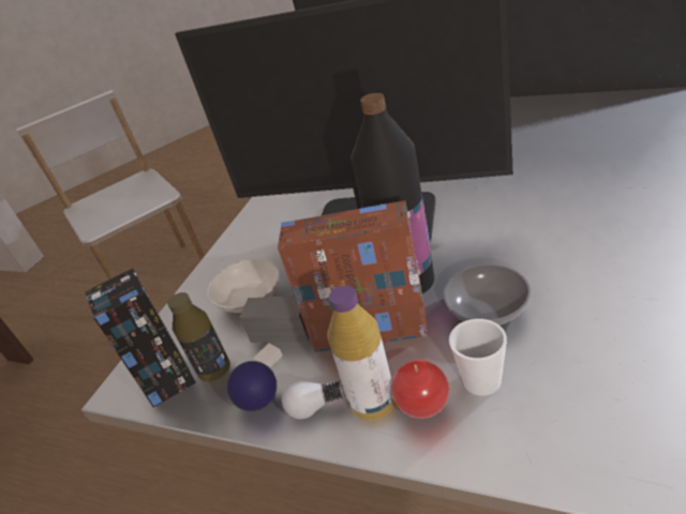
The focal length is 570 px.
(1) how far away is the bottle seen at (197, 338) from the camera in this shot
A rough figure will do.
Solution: approx. 78 cm
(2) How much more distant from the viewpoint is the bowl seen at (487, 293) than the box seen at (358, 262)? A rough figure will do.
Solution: approx. 12 cm
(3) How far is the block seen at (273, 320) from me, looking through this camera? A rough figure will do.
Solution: approx. 84 cm
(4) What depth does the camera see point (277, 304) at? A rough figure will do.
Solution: approx. 85 cm
